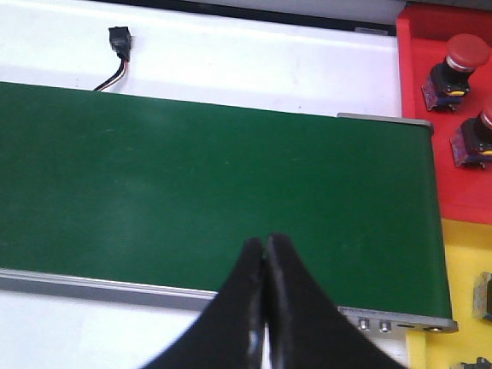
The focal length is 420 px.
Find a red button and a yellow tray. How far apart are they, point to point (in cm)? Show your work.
Red button: at (469, 51), depth ≈ 37.1 cm
Yellow tray: at (477, 248), depth ≈ 35.9 cm
Offset across the image ≈ 16.9 cm
Depth offset = 37.1 - 35.9 = 1.2 cm
Distance = √(offset across the image² + depth offset²) = √(16.9² + 1.2²) = 16.9 cm
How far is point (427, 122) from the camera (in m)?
0.341
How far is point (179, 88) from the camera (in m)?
0.435
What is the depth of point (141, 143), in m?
0.321
